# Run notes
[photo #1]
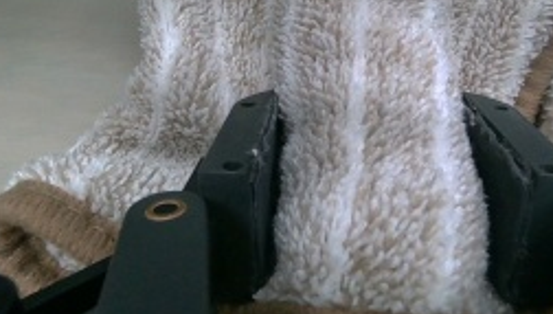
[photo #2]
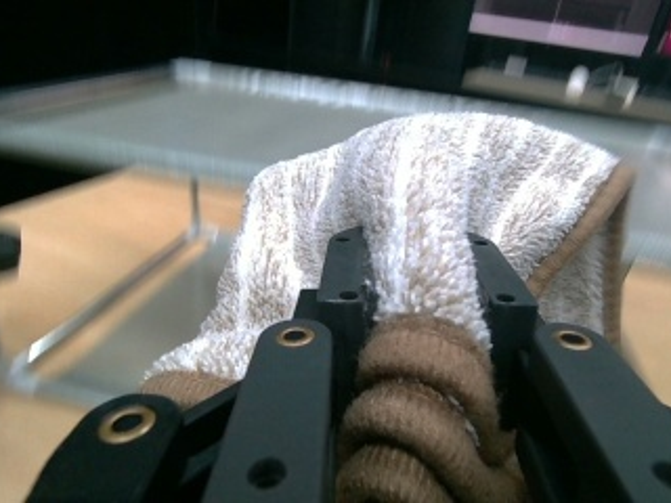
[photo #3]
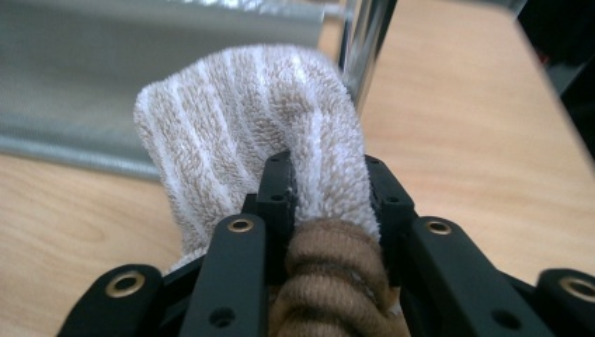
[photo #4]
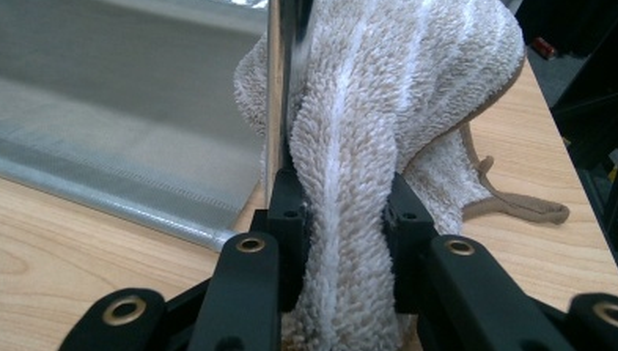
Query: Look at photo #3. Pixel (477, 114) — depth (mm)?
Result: 246 millimetres.
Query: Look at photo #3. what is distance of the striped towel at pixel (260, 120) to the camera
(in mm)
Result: 107 millimetres.
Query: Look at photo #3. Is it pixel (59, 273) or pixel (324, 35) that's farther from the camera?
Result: Pixel (324, 35).
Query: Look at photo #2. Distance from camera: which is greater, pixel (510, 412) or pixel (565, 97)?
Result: Pixel (565, 97).
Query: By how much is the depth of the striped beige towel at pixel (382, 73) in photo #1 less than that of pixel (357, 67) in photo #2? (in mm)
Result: 1292 millimetres.
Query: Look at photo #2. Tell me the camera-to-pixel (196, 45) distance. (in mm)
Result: 1549 millimetres.
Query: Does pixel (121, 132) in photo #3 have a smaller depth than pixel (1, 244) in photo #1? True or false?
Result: False.
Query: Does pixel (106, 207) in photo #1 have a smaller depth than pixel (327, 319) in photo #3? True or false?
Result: False.
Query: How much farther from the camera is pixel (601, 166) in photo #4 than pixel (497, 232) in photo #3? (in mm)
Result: 1011 millimetres.
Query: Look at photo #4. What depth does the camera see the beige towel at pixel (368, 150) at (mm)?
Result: 91 millimetres.
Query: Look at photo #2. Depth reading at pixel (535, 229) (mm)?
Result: 122 millimetres.
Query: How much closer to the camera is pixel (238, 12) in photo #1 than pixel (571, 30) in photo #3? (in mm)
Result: 1443 millimetres.
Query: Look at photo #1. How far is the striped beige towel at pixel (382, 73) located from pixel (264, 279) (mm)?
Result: 42 millimetres.
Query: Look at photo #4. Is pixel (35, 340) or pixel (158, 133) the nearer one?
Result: Pixel (35, 340).
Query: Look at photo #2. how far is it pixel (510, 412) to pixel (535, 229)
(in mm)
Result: 61 millimetres.
